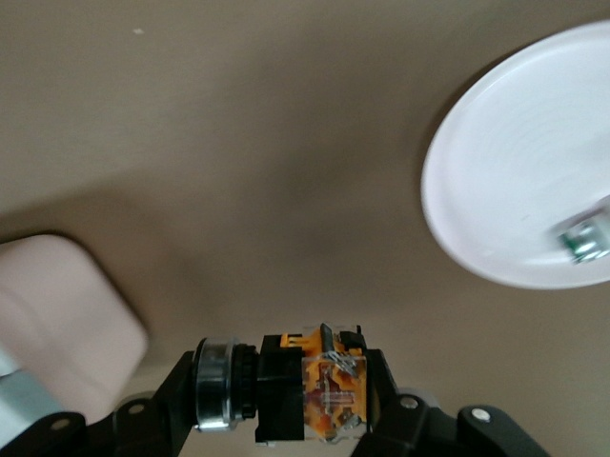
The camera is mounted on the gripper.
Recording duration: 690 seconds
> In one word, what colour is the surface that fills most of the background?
Brown
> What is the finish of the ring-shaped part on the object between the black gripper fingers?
Shiny and metallic
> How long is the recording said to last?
The recording is said to last 690 seconds.
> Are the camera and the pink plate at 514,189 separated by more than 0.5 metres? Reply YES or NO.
NO
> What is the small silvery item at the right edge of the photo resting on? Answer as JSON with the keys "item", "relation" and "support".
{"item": "small silvery item", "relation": "on", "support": "white plate"}
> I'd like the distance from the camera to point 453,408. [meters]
0.420
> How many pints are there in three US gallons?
There are 24 US pints in three US gallons.
